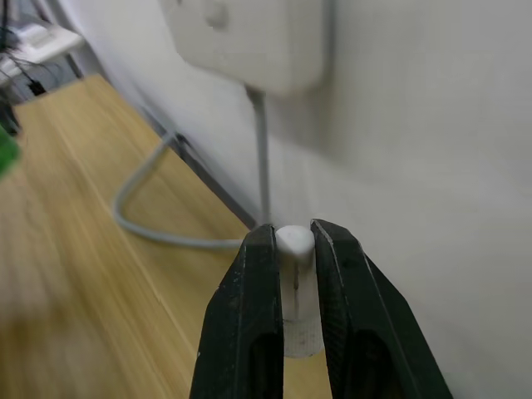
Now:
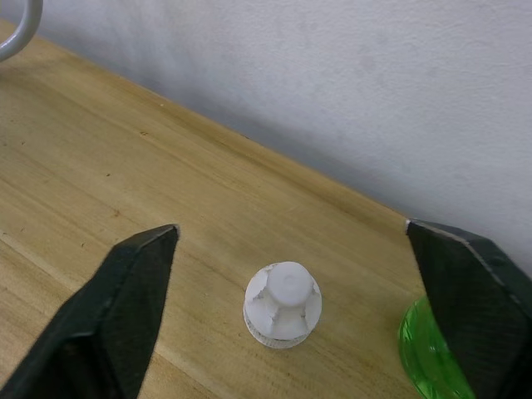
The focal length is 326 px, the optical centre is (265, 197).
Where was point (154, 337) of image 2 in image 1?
on the gripper
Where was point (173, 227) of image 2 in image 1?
on the gripper
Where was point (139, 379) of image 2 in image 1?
on the gripper
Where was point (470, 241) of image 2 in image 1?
on the gripper
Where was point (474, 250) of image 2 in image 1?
on the gripper
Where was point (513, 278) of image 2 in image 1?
on the gripper
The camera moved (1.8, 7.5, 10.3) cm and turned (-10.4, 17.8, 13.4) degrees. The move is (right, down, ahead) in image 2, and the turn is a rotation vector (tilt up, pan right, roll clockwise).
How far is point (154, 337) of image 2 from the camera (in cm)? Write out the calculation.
Match in image 1: it moves with the camera, so can't triangulate
Depth ≈ 7.9 cm
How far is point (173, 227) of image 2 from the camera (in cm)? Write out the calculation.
Match in image 1: it moves with the camera, so can't triangulate
Depth ≈ 10.5 cm
